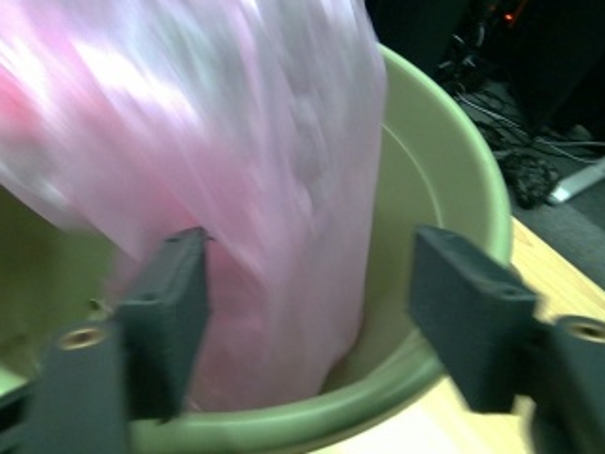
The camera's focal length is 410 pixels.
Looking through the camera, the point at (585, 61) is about 1.42 m away.
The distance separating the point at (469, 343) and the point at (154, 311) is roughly 0.05 m.
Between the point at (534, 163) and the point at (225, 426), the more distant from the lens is the point at (534, 163).
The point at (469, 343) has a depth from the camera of 0.08 m.
